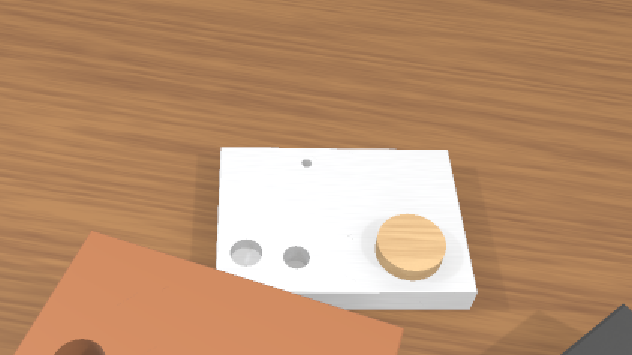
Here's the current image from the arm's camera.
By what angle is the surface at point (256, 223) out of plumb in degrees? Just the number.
90
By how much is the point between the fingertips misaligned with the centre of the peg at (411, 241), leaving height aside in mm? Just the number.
139
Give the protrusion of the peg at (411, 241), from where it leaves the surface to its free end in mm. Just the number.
7
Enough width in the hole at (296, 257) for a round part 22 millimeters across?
No.
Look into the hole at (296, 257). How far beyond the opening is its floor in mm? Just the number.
11
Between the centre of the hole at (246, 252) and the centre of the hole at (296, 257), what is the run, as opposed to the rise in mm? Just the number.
20
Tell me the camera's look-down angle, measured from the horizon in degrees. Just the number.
50
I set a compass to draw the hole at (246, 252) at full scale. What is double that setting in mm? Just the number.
13
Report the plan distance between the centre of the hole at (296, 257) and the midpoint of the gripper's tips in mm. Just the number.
122
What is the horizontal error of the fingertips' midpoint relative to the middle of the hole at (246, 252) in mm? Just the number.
122
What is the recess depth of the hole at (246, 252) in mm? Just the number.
6
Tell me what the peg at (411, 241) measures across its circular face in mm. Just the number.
28
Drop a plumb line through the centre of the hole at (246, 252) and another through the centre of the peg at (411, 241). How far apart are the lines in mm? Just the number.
66
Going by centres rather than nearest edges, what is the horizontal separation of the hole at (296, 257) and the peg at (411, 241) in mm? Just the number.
46
